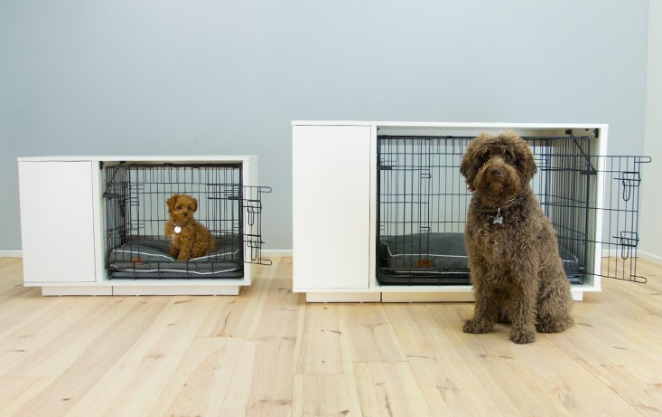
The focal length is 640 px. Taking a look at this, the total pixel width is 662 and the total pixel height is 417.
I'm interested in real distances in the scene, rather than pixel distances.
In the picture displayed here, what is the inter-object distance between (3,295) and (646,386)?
10.3 feet

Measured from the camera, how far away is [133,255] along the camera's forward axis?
136 inches

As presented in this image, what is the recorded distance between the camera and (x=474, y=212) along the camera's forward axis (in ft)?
8.91

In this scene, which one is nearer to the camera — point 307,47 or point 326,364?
point 326,364

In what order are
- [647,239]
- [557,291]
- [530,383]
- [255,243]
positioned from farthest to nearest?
[647,239] > [255,243] > [557,291] > [530,383]

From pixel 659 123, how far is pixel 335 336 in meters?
3.01

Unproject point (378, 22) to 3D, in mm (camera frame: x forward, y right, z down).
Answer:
(4398, 330, -1282)

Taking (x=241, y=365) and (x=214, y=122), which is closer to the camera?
(x=241, y=365)

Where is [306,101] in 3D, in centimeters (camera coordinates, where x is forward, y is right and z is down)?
(445, -17, -74)

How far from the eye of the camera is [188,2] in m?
4.38

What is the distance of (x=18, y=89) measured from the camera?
4410mm

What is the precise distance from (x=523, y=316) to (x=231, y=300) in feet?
4.93

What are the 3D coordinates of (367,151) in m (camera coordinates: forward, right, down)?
(3.20, 0.18, -0.29)

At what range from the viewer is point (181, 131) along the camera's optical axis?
445 cm

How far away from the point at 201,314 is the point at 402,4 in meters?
2.58

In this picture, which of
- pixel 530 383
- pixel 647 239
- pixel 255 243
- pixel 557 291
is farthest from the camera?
pixel 647 239

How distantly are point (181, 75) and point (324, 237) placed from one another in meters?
1.87

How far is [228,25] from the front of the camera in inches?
173

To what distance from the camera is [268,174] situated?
4.52 metres

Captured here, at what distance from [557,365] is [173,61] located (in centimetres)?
322

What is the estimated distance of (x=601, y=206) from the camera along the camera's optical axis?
3232mm

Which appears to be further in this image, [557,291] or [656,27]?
[656,27]

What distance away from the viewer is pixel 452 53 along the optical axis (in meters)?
4.44
